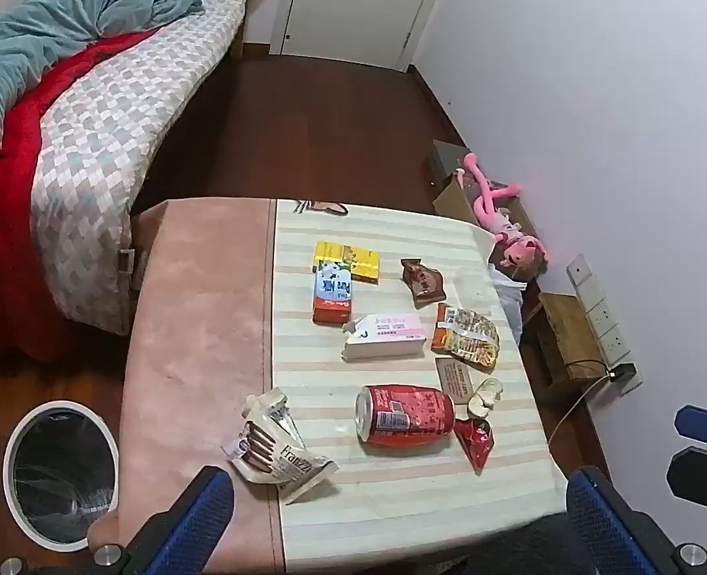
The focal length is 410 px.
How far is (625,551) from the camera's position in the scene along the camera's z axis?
0.199 feet

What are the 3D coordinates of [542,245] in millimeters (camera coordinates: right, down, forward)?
(656, -167, 1307)

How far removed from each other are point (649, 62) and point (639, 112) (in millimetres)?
172

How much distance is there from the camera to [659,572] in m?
0.048

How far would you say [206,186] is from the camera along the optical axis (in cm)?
137.0

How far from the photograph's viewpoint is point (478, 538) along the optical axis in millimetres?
416

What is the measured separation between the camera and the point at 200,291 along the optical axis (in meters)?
0.554

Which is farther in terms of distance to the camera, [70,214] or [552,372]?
[552,372]

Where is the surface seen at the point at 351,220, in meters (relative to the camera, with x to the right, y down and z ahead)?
(-0.004, -0.120, 0.718)

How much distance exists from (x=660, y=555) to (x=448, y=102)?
2317 mm

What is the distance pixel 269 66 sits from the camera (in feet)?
7.238

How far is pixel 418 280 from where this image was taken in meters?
0.625

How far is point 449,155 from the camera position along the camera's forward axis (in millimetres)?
1673

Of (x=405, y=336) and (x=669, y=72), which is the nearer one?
(x=405, y=336)

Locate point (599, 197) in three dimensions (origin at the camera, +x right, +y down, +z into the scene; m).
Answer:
(0.734, -0.303, 1.048)

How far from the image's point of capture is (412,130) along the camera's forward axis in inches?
78.32

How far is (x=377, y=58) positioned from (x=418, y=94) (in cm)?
46.9

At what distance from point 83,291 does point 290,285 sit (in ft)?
1.474

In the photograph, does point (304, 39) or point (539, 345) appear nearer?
point (539, 345)

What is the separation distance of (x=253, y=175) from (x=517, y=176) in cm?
101.0

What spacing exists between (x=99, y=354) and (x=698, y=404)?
151.4 centimetres

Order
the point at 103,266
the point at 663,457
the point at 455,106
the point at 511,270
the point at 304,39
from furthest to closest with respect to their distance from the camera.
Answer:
1. the point at 304,39
2. the point at 455,106
3. the point at 511,270
4. the point at 663,457
5. the point at 103,266

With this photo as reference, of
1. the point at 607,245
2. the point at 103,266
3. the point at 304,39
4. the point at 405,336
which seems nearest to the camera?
the point at 405,336
